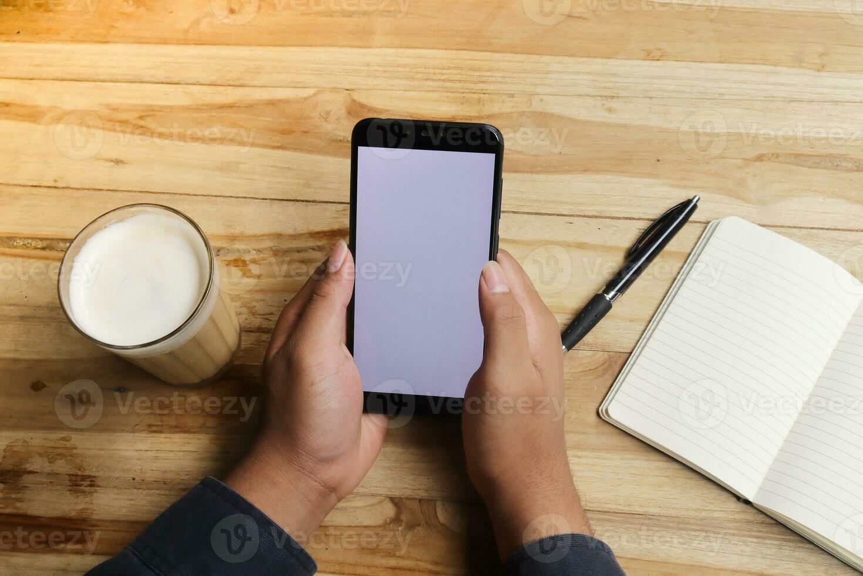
The black pen at [629, 270] measures 0.010 metres across.
Lengthwise, the smartphone at [420, 258] comes in at around 0.157 metres.
As the crow flies, the pen clip at [655, 226] to the glass of coffee at [150, 294] is 0.279 metres.
